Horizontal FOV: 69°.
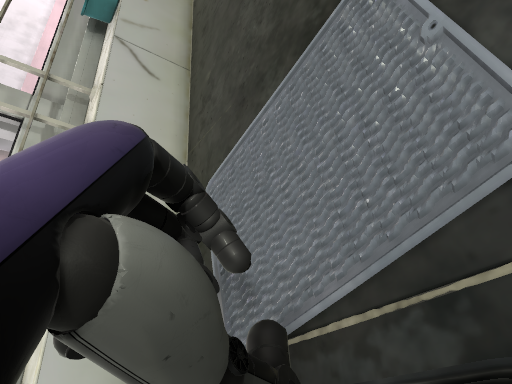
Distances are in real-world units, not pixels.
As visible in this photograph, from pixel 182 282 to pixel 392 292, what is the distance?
202 mm

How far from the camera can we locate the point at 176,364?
0.138m

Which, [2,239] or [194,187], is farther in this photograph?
[194,187]

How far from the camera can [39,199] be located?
4.46 inches

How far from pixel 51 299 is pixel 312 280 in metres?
0.278

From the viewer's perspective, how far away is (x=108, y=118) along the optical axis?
2.244ft

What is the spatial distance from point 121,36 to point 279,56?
44.9 centimetres

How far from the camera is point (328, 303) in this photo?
32.8 centimetres

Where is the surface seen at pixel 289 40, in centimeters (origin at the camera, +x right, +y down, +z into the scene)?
(4.7, -21.2, 52.3)

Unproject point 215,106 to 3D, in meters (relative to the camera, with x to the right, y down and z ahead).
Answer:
(-0.075, -0.158, 0.693)

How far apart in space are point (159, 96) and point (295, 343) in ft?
1.978

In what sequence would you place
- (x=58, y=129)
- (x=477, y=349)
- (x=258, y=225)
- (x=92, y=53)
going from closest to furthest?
(x=477, y=349)
(x=258, y=225)
(x=58, y=129)
(x=92, y=53)

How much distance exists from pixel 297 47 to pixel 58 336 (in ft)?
1.518

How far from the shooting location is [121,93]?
0.731 metres

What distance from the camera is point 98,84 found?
2.485ft

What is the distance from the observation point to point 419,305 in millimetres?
263

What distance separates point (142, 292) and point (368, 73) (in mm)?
321

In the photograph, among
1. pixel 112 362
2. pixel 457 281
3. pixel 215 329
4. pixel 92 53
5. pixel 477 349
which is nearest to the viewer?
pixel 112 362

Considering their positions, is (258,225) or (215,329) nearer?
(215,329)

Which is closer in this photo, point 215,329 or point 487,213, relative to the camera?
point 215,329

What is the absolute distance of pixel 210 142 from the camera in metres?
0.667

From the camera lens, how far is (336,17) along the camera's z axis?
1.438ft

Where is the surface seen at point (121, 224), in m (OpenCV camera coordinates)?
(-0.047, 0.011, 0.130)
